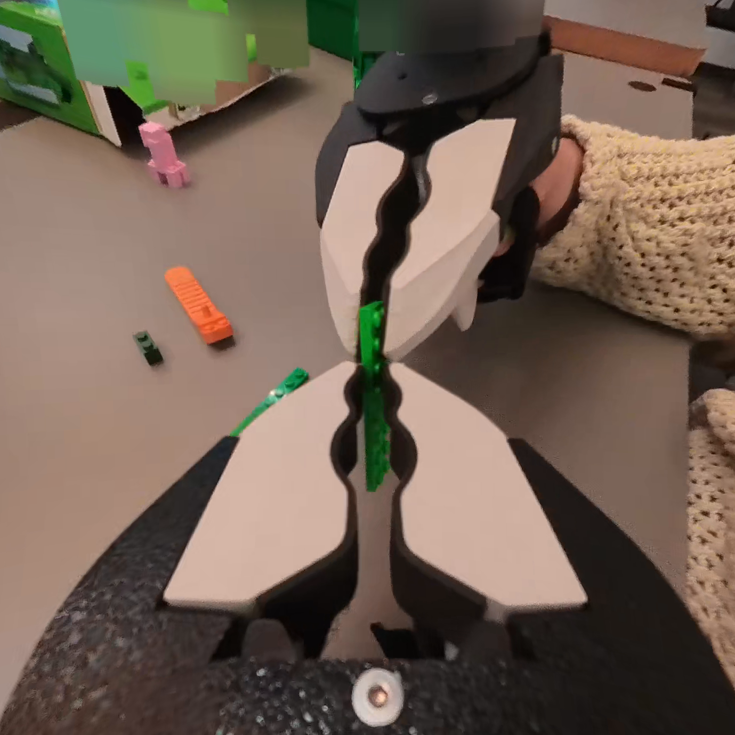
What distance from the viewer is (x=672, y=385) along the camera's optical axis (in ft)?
0.837

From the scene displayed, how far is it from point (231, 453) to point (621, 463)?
8.13 inches

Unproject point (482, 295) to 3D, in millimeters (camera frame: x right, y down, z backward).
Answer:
(55, -33, -207)

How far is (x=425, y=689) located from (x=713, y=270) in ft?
0.994

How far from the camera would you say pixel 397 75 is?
184 mm

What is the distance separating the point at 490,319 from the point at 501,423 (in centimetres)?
8.1

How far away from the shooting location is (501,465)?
87 millimetres

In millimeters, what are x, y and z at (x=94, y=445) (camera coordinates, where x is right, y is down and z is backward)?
(-128, 38, -202)

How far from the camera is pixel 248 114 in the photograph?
1.465 ft

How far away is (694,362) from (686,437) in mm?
97

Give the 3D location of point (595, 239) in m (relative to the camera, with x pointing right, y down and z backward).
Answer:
(0.142, -0.078, -0.272)

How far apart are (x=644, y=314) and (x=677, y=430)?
0.090m

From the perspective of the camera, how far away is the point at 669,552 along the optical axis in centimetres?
18.7

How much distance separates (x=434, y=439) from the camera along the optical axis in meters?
0.094

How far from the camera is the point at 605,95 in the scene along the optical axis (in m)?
0.559

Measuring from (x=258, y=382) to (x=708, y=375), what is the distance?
30.1cm

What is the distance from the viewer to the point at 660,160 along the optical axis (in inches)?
10.03

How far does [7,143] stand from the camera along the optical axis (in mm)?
374
